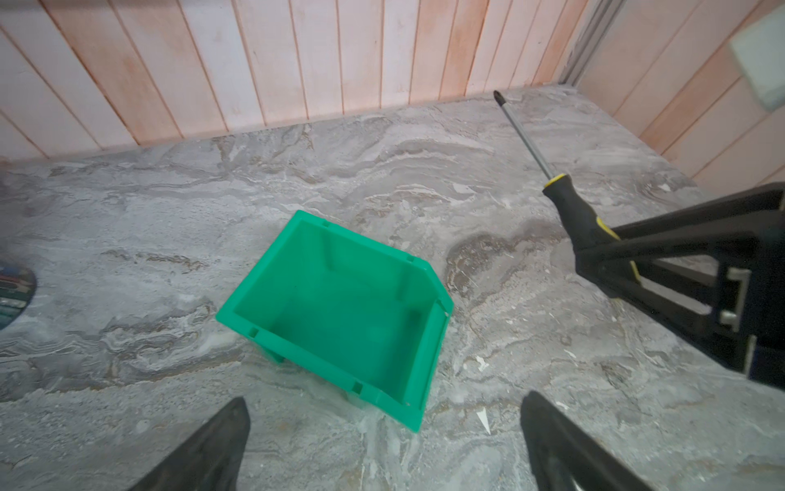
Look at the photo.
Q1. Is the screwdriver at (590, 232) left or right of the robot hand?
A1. Right.

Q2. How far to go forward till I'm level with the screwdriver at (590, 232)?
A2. 3.4 in.

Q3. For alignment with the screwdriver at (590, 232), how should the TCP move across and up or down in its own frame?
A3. Right by 4.7 in, up by 0.9 in.

